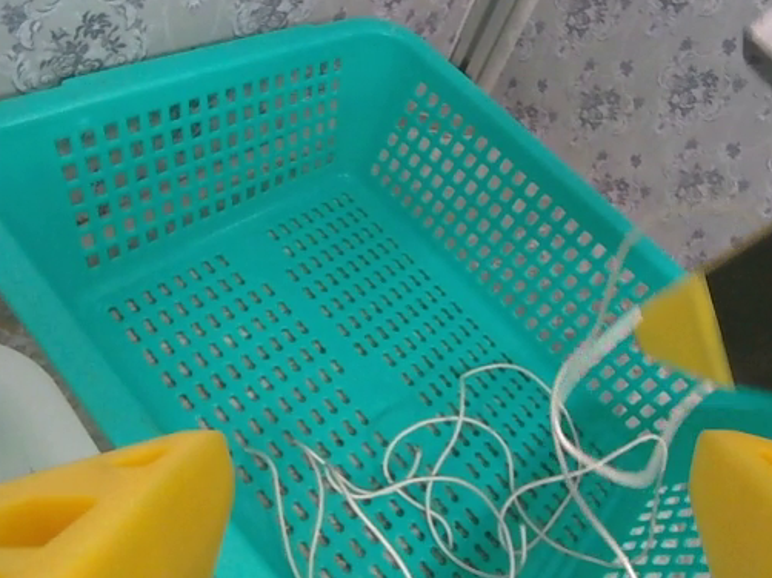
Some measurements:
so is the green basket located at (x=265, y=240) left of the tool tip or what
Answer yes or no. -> yes
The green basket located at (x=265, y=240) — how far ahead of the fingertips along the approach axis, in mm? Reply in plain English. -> It's 261 mm.
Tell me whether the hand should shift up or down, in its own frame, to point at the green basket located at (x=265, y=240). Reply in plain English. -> Move down.
